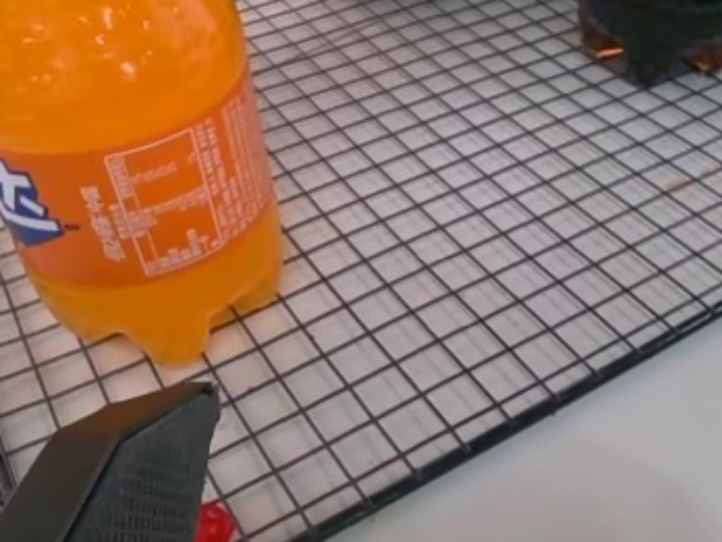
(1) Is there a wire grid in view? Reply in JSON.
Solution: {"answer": "yes"}
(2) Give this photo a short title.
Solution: Orange drink on wire rack
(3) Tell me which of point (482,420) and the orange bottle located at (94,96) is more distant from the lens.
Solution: point (482,420)
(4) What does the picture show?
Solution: A plastic bottle of orange drink stands on a black wire grid over a white surface, with a dark gripper finger at the lower left and a dark object at the upper right.
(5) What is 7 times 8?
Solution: 7 times 8 is 56.
